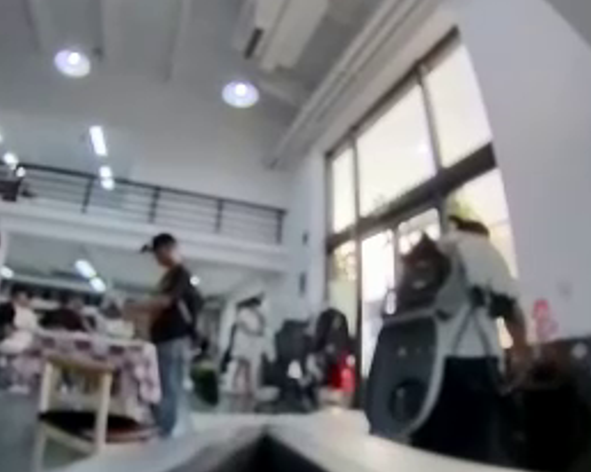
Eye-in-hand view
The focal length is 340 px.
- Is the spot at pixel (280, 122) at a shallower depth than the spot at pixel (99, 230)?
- No.
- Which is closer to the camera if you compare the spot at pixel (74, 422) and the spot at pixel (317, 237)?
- The spot at pixel (74, 422).
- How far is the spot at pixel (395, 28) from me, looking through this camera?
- 13.3 feet.
